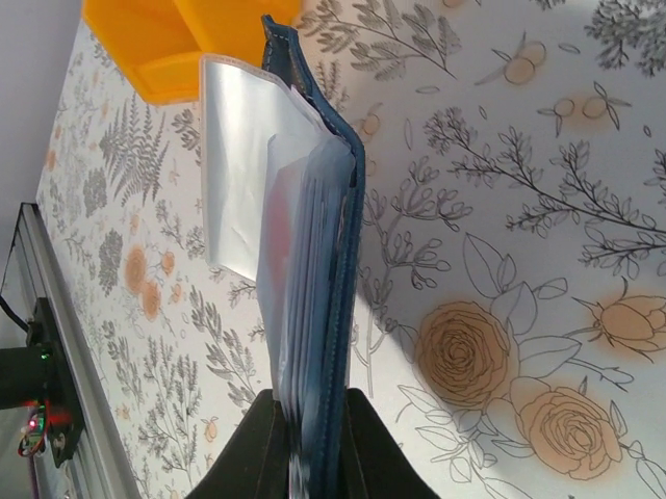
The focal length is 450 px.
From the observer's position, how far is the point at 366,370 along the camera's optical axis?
7.73 inches

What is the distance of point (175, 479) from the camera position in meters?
0.297

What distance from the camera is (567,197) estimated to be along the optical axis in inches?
5.84

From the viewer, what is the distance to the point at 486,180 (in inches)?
6.57

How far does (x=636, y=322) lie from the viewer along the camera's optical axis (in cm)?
13.3

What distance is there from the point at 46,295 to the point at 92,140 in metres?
0.207

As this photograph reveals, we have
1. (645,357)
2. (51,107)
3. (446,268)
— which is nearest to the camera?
(645,357)

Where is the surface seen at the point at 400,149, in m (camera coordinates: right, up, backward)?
(0.029, 0.043, -0.194)

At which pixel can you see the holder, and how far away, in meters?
[331, 250], 0.082 meters

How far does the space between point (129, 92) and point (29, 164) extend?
33.5cm

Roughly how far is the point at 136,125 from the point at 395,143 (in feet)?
0.933

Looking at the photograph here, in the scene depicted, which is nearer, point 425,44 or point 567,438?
point 567,438

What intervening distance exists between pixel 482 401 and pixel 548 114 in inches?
4.00

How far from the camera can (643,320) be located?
13.2cm

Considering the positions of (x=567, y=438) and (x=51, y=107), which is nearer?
(x=567, y=438)

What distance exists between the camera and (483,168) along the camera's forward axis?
0.552 feet

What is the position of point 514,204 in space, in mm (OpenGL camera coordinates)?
(63, 16, -159)

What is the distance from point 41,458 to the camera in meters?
0.477
